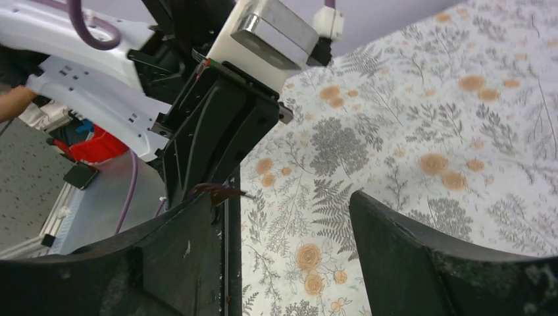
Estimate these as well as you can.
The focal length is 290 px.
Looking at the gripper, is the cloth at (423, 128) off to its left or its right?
right
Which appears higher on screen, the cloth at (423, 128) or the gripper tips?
the cloth at (423, 128)
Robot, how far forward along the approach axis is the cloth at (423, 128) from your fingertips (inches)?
about 10.6 inches
